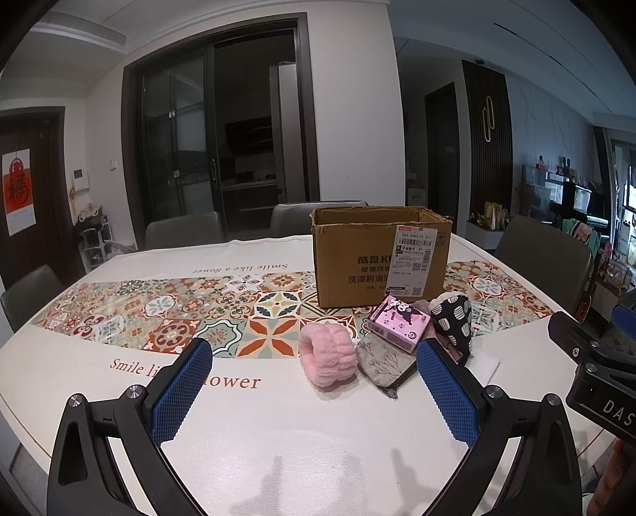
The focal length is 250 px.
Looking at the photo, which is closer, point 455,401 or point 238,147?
point 455,401

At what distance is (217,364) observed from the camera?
0.302m

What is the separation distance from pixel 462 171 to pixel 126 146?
131.17 inches

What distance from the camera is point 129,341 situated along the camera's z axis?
13.12 inches

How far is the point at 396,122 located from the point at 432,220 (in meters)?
1.310

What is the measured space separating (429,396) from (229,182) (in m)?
3.928

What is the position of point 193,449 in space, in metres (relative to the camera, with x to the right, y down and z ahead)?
(-0.129, 0.197, 0.174)

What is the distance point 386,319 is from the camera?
0.295m

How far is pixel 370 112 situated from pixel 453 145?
1.810 metres

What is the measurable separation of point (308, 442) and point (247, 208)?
3.549 m

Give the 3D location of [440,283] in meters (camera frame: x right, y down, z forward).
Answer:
(0.218, 0.044, 0.403)

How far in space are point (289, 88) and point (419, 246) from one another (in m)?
1.661

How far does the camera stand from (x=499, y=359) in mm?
255

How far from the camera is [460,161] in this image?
2381mm

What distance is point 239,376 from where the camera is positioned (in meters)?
0.282

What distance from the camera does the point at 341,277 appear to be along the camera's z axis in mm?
397

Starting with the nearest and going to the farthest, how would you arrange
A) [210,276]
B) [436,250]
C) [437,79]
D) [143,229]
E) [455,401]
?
[455,401] < [436,250] < [210,276] < [143,229] < [437,79]

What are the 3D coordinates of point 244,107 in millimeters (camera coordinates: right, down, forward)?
(-1063, -2235, 3056)

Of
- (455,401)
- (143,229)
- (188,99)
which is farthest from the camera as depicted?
(143,229)

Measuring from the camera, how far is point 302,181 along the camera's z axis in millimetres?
1654

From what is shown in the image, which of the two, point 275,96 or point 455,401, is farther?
point 275,96

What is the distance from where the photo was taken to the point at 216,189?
5.405ft
